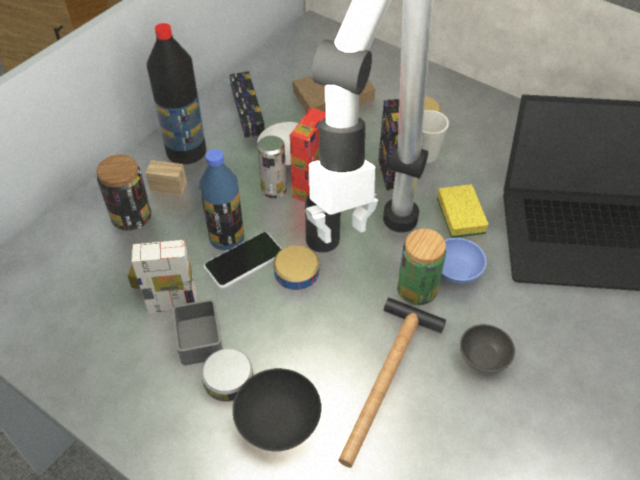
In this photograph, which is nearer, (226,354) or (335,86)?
(335,86)

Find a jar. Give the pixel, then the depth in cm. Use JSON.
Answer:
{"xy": [123, 192], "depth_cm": 132.7}

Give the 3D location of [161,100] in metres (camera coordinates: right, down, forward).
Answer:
(-0.311, -0.274, 1.403)

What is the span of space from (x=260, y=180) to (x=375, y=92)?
0.41 metres

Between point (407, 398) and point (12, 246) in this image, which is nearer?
point (407, 398)

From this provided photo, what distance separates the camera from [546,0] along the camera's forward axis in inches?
58.21

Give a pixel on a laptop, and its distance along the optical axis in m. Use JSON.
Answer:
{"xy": [575, 193], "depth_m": 1.462}

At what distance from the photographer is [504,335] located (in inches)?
48.57

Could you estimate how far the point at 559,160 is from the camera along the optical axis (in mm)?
1424

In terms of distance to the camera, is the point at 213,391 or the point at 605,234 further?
the point at 605,234

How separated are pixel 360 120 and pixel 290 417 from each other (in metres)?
0.52

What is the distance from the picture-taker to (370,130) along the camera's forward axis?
1604 millimetres

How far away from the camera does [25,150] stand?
1.36 metres

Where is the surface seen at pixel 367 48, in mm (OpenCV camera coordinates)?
(57, -228, 851)

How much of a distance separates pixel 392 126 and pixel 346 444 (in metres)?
0.60

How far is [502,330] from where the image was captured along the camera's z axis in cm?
123.5

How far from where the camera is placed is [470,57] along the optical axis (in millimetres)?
1686

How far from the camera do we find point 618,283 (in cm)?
132.5

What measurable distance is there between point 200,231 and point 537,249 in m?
0.66
